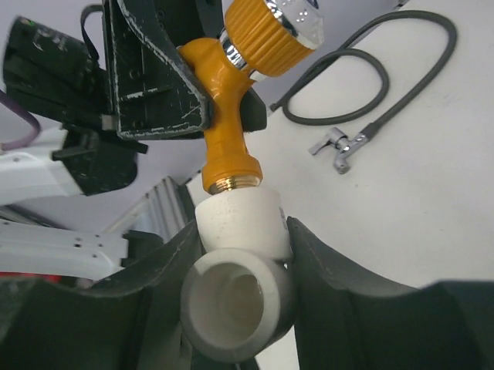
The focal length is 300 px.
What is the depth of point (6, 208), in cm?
62.2
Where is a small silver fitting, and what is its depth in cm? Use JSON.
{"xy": [340, 146], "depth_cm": 51.1}
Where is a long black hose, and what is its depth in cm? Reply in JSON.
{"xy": [387, 80], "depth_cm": 54.2}
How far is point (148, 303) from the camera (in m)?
0.065
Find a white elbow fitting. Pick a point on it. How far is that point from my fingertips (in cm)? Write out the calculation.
Where the fingertips would meet: at (245, 224), depth ≈ 14.9 cm
White elbow fitting: at (242, 285), depth ≈ 11.5 cm
Ahead = object depth - fingertip depth = 11.5 - 14.9 = -3.4 cm
Right of the fingertips ≈ -0.1 cm
Down from the fingertips ≈ 1.9 cm
Distance = √(ahead² + right² + down²) = √((-3.4)² + (-0.1)² + 1.9²) = 3.9 cm
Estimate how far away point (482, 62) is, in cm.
47.2
